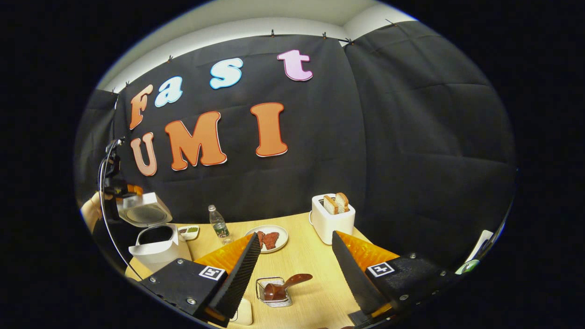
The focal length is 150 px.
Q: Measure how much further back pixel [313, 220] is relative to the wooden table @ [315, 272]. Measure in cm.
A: 26.0 centimetres
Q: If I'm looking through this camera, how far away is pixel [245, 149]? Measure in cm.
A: 74.0 centimetres
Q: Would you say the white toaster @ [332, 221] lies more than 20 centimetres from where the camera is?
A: yep
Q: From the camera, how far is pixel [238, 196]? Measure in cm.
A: 78.2 centimetres
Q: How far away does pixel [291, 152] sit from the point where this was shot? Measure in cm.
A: 77.8 centimetres
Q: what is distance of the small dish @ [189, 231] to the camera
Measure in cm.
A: 63.3 centimetres
